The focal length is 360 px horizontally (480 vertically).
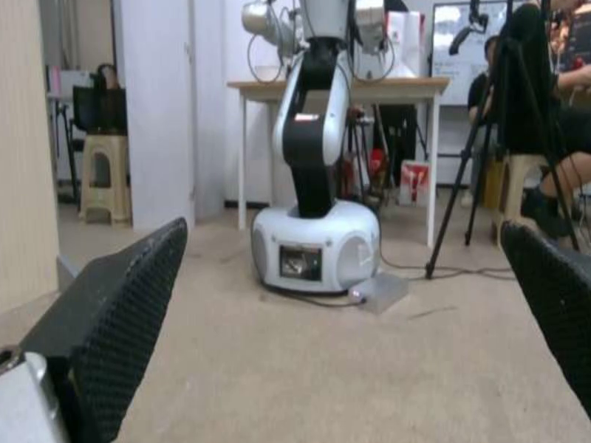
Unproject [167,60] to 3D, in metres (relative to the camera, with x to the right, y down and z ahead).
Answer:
(-0.617, -0.587, 1.752)

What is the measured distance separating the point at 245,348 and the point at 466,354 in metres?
0.569

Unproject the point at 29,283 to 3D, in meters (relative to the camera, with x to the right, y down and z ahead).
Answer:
(-0.808, 0.142, 1.125)

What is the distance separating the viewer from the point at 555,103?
56.13 inches

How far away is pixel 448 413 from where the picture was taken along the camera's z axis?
0.718 meters

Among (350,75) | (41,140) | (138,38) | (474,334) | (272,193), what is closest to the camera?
(474,334)

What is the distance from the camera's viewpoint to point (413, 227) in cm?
199.5

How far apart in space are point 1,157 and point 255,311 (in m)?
0.792

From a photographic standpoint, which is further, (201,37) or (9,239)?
(201,37)

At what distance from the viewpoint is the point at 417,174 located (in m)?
2.357

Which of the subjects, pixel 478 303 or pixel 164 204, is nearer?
pixel 478 303

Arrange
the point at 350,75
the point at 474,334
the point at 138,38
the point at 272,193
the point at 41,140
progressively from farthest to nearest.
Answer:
1. the point at 272,193
2. the point at 138,38
3. the point at 350,75
4. the point at 41,140
5. the point at 474,334

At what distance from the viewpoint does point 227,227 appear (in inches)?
76.83

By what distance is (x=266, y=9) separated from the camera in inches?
48.50

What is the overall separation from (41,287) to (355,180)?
5.953 ft

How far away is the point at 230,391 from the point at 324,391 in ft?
0.669

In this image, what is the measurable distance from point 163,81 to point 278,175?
0.738 meters

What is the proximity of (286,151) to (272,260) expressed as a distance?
27.7cm

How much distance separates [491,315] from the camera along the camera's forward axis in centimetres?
107.9

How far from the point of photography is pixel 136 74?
1748 mm

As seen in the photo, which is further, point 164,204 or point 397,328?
point 164,204

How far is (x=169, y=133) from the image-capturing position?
5.915 feet

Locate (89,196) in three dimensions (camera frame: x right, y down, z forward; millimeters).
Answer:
(-1070, -97, 1907)
